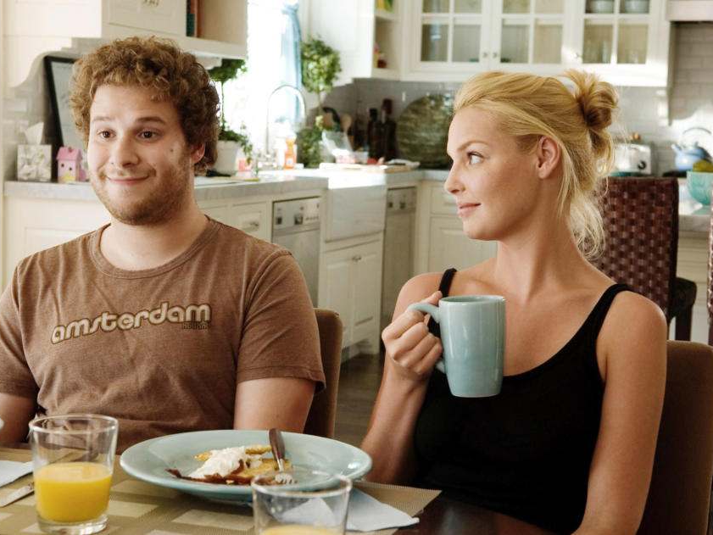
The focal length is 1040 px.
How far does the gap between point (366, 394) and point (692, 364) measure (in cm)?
336

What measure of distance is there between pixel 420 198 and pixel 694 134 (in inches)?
65.6

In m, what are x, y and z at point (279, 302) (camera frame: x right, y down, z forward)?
(-0.12, 0.05, 1.62)

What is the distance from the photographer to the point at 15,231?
350 centimetres

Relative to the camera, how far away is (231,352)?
63.6 inches

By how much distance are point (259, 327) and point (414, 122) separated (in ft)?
16.5

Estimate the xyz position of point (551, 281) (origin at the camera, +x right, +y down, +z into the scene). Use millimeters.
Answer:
(280, 20, 1500)

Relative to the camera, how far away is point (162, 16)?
12.2ft

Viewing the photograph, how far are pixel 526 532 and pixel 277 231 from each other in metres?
3.34

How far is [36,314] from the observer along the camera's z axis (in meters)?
1.66

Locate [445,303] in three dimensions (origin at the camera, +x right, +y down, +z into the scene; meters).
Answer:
(0.10, 0.04, 1.18)

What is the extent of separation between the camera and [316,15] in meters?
6.16

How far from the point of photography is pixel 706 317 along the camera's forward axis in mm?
3562

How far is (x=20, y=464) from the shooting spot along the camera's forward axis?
1.23 meters

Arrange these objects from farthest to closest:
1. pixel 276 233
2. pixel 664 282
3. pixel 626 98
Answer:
pixel 626 98 > pixel 276 233 > pixel 664 282

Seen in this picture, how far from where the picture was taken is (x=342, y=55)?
242 inches

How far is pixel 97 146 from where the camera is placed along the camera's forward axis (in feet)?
5.58

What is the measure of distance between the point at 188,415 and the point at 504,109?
0.66 meters

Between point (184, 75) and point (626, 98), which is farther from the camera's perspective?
point (626, 98)

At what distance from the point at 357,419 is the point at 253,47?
2.36 m

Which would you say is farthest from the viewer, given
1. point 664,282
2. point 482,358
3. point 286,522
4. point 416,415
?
point 664,282

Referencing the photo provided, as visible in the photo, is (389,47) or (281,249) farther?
(389,47)

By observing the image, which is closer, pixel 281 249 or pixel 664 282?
pixel 281 249
